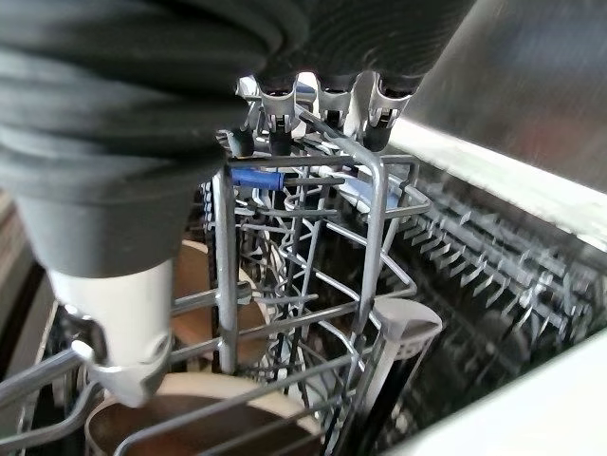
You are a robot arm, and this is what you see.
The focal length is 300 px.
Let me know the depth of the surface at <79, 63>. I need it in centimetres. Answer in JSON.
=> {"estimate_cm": 4.3}
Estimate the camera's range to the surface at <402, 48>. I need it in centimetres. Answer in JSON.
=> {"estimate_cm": 7.5}
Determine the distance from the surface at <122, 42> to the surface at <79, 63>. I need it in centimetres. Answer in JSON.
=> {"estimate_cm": 0.7}
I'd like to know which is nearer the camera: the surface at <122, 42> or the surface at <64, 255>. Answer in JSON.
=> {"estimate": "surface at <122, 42>"}
